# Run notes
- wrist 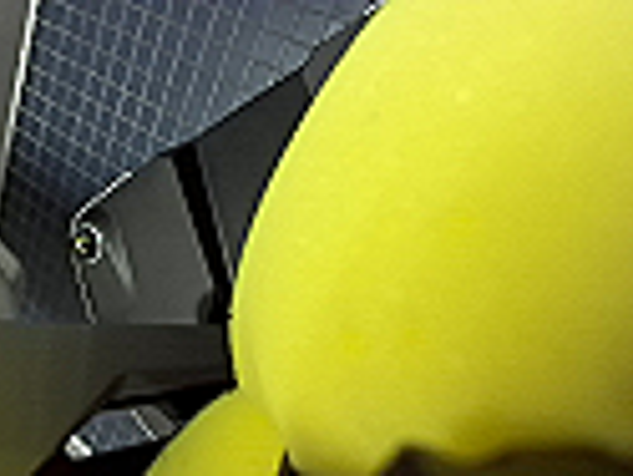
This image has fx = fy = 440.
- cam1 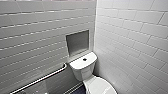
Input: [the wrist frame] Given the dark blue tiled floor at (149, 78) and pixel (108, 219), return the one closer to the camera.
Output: Pixel (108, 219).
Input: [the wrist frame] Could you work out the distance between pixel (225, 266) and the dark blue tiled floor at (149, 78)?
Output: 52.9 centimeters.
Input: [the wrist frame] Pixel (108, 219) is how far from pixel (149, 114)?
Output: 37.5 centimeters.
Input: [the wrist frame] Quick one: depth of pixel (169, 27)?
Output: 82.2 centimeters.
